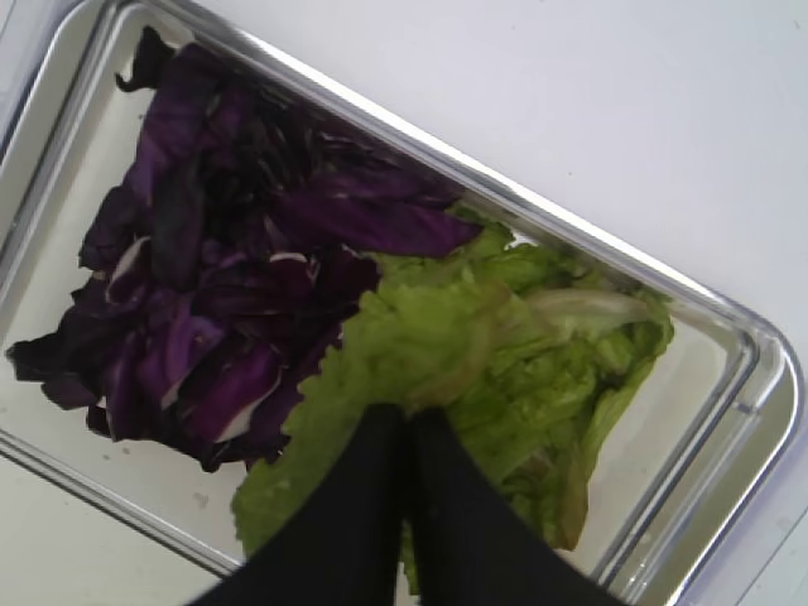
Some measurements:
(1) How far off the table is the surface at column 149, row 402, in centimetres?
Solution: 2.1cm.
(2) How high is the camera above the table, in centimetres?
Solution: 21.1cm.
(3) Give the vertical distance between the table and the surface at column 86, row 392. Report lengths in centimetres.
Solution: 2.7cm.
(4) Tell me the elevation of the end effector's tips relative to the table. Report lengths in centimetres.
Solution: 9.8cm.
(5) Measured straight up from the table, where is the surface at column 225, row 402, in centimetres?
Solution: 2.4cm.
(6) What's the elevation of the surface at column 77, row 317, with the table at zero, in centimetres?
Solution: 1.7cm.
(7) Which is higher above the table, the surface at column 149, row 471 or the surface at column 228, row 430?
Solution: The surface at column 228, row 430.
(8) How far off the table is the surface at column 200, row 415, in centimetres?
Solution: 2.3cm.
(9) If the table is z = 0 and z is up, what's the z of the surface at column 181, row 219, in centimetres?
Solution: 2.2cm.
